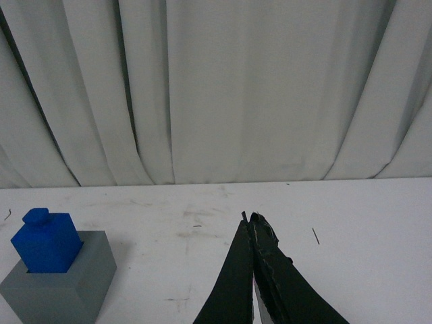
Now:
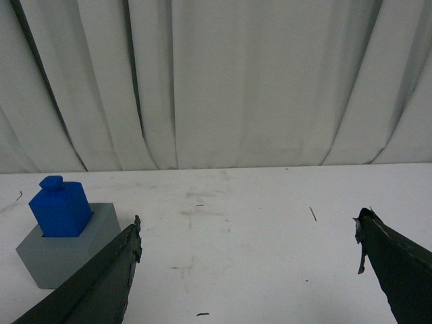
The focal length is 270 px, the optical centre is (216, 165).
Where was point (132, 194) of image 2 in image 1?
[126, 213]
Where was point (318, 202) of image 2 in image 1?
[320, 222]
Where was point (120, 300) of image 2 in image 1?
on the gripper
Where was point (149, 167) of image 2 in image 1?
[144, 181]
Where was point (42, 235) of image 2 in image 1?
[27, 271]
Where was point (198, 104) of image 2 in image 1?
[195, 119]
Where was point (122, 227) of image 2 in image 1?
[115, 252]
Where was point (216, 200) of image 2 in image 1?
[214, 220]
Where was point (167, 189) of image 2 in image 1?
[163, 207]
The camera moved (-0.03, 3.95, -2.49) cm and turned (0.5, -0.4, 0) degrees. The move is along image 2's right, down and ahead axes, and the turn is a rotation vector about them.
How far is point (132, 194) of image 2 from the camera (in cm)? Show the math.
In image 1: (126, 213)
Lens distortion: small
Without the rotation = (126, 213) rotated by (-0.5, 0.4, 0) degrees = (128, 215)
Parallax in y = 215 - 194 = 21 px
Pixels from centre = 215 - 165 = 50 px
Depth = (focal length * move down - pixels from centre * move ahead) / parallax = (270 * 3.95 - 50 * (-2.49)) / 21 = (1066.5 - (-124.5)) / 21 = 1191 / 21 = 56.7 cm
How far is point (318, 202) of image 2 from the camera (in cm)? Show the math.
In image 1: (320, 222)
Lens distortion: small
Without the rotation = (320, 222) rotated by (-0.5, 0.4, 0) degrees = (322, 225)
Parallax in y = 225 - 202 = 23 px
Pixels from centre = 225 - 165 = 60 px
Depth = (focal length * move down - pixels from centre * move ahead) / parallax = (270 * 3.95 - 60 * (-2.49)) / 23 = (1066.5 - (-149.4)) / 23 = 1215.9 / 23 = 52.9 cm
